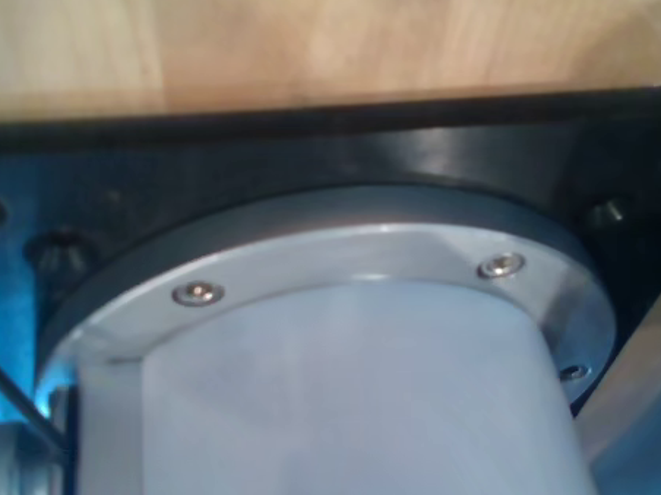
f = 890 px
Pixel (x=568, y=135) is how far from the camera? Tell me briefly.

The camera sees pixel (x=568, y=135) at a depth of 14 cm.

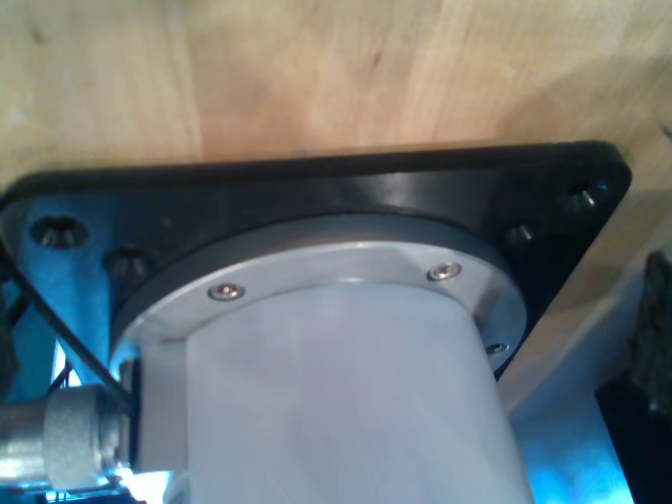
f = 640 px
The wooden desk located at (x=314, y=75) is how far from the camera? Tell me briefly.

The camera sees the wooden desk located at (x=314, y=75) at a depth of 12 cm.

